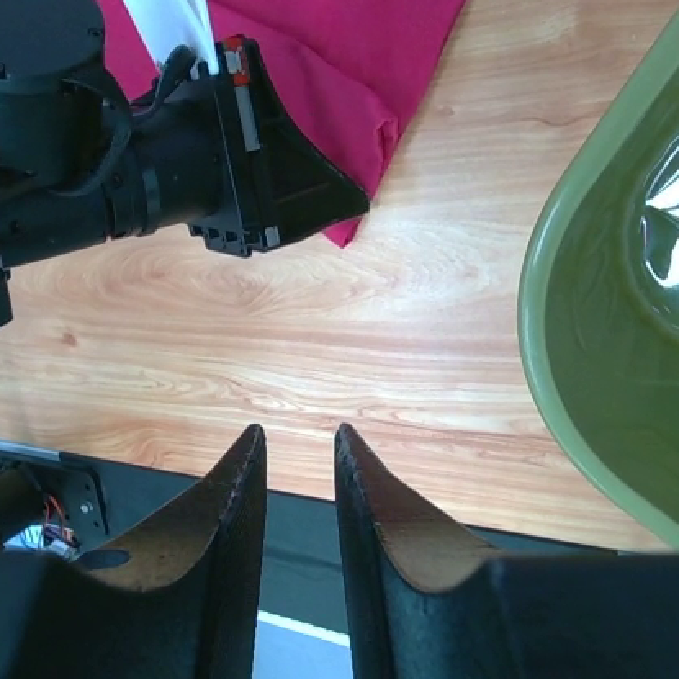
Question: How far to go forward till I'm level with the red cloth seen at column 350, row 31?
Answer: 28.4 cm

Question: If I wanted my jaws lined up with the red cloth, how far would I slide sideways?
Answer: 2.6 cm to the right

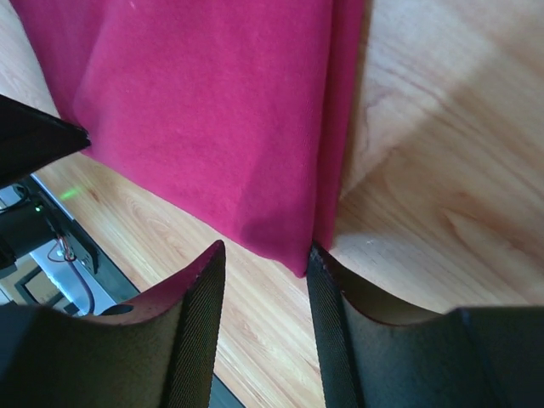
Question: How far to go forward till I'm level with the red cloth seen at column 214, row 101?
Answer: 3.9 cm

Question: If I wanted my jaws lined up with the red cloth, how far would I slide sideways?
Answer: 2.1 cm to the left

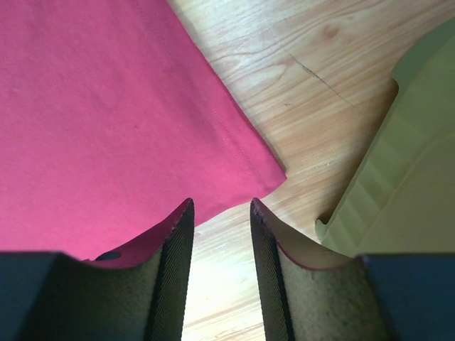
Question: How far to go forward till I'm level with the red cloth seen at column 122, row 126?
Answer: 5.3 cm

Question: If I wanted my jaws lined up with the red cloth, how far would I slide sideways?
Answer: 6.3 cm to the left

